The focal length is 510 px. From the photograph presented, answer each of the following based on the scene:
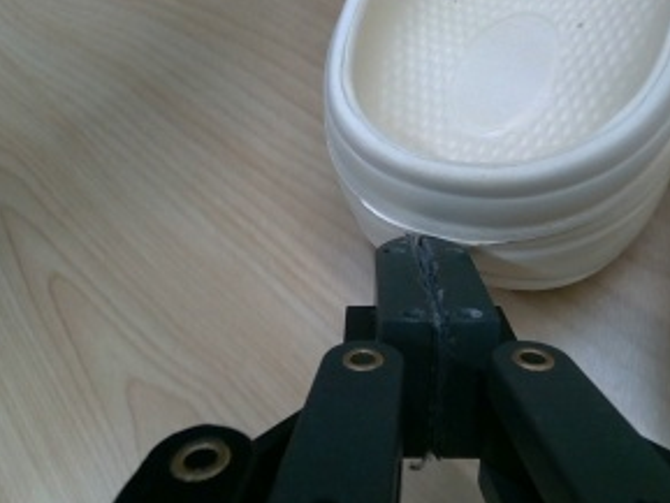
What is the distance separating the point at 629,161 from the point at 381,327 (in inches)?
2.13

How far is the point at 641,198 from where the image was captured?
96 mm

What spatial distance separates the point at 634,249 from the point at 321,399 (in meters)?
0.110

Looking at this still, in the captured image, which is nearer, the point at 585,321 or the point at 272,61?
the point at 585,321

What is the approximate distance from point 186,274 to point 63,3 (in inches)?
7.82

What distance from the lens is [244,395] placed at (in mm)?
149

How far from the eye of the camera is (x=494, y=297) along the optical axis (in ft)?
0.419

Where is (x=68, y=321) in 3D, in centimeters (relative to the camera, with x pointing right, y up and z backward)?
(-9.1, -2.4, -18.1)

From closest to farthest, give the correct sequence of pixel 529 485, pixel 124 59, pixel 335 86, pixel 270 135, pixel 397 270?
pixel 529 485, pixel 397 270, pixel 335 86, pixel 270 135, pixel 124 59

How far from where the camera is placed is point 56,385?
6.69 inches

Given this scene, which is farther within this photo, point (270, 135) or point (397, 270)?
point (270, 135)

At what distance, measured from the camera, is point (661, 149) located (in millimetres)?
89

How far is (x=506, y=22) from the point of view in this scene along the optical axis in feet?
0.424

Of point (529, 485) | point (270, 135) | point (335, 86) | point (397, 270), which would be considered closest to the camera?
point (529, 485)

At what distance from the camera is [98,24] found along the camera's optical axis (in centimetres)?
26.1

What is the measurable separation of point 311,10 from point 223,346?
0.486ft

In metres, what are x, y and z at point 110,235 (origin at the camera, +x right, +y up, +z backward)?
(-0.082, 0.006, -0.193)

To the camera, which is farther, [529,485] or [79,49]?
[79,49]

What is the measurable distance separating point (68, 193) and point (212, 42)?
88 mm

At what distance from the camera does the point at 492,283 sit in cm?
11.7

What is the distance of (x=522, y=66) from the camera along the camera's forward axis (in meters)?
0.119

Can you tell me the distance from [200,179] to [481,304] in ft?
0.457

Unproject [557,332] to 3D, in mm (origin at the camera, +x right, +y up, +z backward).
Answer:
(59, -22, -129)
